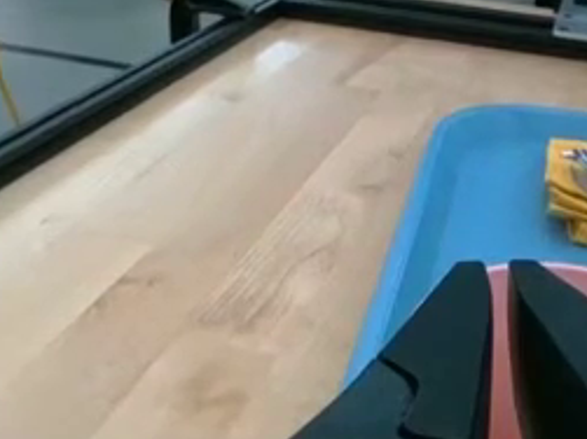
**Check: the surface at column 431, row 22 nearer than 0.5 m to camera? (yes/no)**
No.

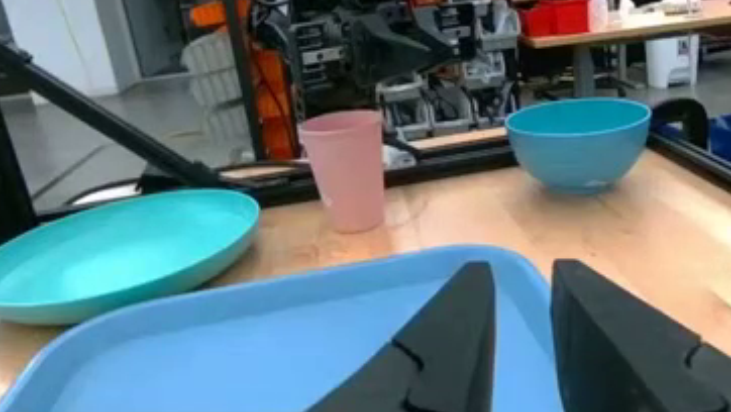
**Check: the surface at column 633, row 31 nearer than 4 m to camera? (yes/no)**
Yes.

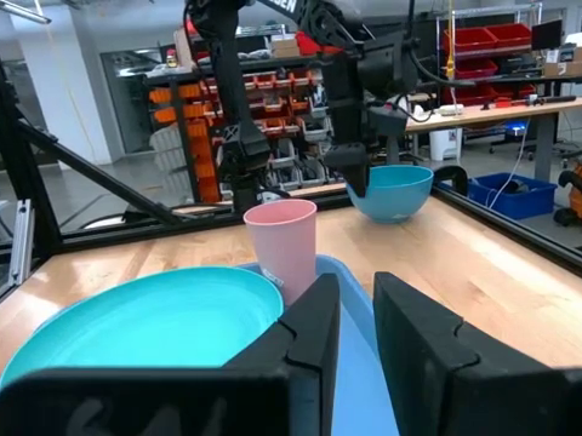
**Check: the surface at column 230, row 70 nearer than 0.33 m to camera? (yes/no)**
No.

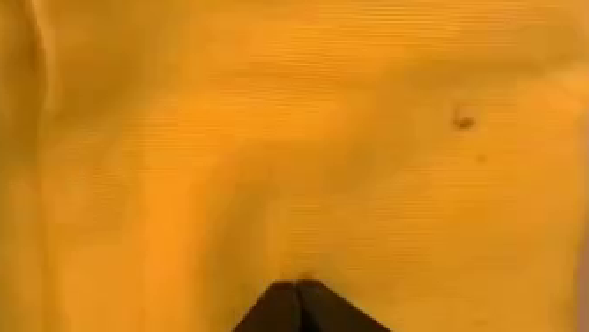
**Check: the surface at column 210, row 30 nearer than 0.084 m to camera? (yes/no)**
No.

